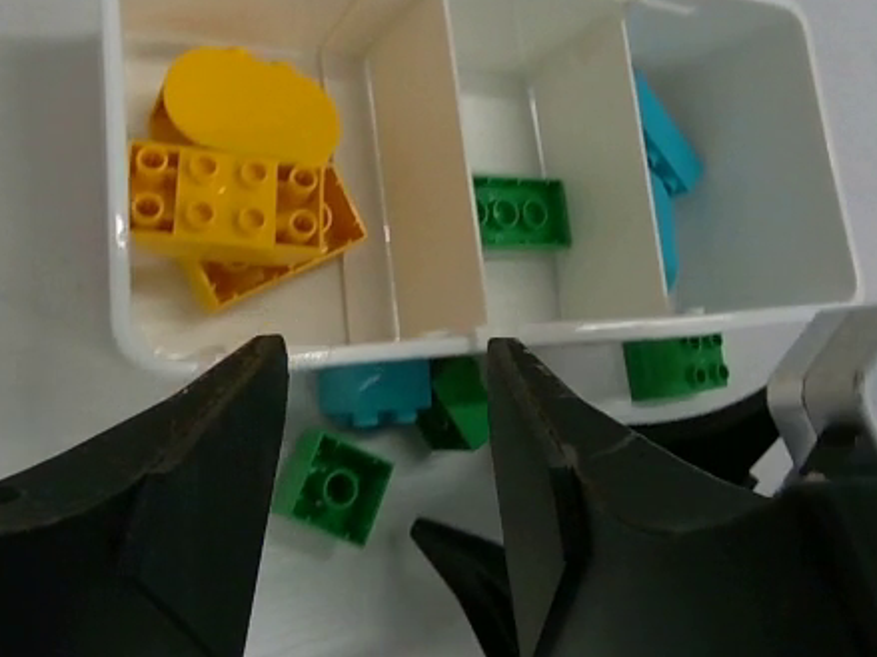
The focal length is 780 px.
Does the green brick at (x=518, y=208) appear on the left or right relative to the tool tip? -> right
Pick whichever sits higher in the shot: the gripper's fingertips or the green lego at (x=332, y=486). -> the gripper's fingertips
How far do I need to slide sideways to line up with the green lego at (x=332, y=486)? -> left 0.028 metres
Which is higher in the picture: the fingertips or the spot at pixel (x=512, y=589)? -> the fingertips
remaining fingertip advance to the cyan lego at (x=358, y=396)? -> 0.056 metres
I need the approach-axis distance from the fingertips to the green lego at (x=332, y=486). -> 0.033 metres
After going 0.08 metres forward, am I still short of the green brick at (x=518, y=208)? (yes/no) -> yes
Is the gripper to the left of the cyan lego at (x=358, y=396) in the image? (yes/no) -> no
